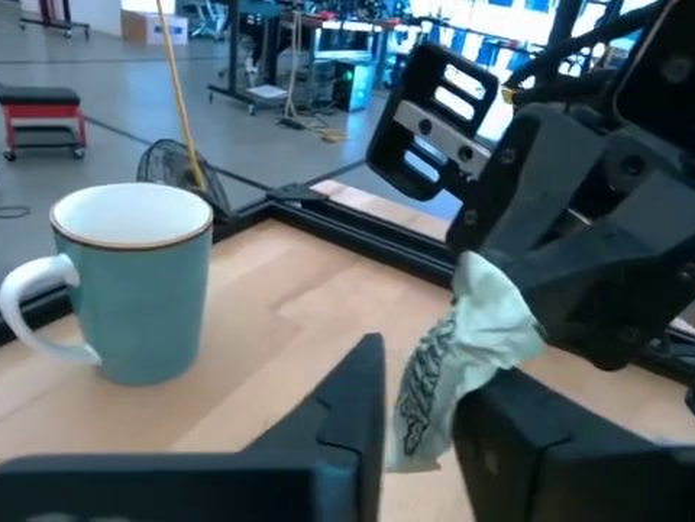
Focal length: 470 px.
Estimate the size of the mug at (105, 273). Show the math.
True size ≈ 12.0 cm
Endpoints: (93, 364), (117, 185)
Apparent size = √((117 − 93)² + (364 − 185)²) = 181 px
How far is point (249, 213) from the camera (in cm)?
55.2
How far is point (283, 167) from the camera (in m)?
3.15
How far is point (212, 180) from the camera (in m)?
1.50
